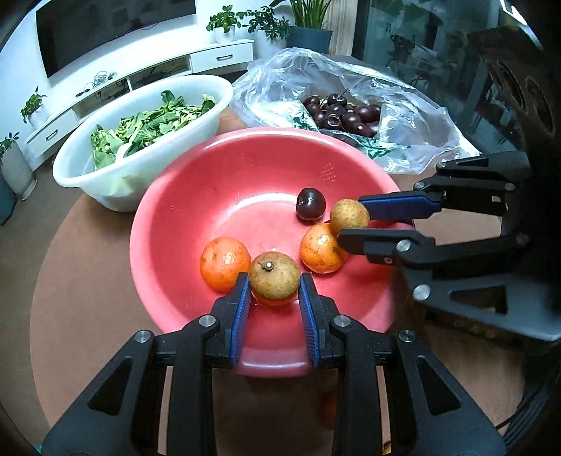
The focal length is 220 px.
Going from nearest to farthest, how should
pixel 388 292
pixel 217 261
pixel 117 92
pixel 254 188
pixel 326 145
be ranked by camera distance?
pixel 388 292 < pixel 217 261 < pixel 326 145 < pixel 254 188 < pixel 117 92

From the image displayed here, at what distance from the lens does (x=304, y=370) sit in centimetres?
8.9

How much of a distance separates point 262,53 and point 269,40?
0.147 meters

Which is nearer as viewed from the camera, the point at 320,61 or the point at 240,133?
the point at 240,133

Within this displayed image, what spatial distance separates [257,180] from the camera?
20.9cm

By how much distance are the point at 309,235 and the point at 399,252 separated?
71 mm

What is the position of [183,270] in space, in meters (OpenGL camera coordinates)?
(-0.068, -0.031, -0.149)

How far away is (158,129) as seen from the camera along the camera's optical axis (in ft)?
0.676

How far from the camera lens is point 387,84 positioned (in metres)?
0.227

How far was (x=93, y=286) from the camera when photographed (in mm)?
159

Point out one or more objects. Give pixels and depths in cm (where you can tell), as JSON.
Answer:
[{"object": "counter", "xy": [87, 281]}, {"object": "brown longan", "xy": [274, 275], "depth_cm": 12.1}, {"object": "red bowl", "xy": [217, 168], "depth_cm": 18.9}]

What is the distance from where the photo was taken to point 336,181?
0.194 m

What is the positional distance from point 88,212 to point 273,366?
11.49 inches

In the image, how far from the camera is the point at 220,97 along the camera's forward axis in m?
0.206

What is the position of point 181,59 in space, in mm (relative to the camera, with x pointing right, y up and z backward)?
(-802, 1432, -1315)

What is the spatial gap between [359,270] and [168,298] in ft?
0.433

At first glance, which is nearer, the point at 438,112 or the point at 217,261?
the point at 217,261

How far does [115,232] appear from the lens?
0.196m
